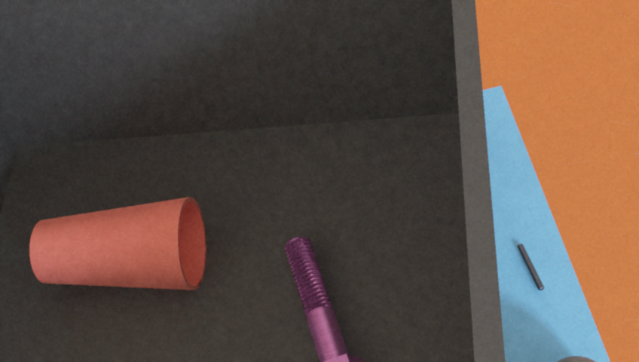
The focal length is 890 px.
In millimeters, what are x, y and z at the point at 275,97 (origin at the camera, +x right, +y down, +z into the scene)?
(-35, -65, 697)

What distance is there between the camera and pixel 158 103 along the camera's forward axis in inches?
27.91

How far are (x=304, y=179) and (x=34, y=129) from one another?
0.235 meters

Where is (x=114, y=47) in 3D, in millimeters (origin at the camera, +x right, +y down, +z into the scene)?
(-150, -98, 654)

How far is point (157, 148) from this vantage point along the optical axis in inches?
29.07

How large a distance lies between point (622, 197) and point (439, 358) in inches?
34.03

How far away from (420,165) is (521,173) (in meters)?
0.075

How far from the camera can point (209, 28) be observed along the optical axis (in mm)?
634

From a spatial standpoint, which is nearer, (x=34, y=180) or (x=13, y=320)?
(x=13, y=320)

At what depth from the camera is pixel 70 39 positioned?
64.9cm

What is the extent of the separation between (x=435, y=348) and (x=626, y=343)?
73.7 cm

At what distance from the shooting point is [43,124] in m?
0.737

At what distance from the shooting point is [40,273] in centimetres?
64.0

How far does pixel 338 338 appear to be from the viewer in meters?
0.593

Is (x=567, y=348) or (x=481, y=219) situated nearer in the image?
(x=481, y=219)

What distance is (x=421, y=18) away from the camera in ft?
2.027

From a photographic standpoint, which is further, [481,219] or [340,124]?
[340,124]
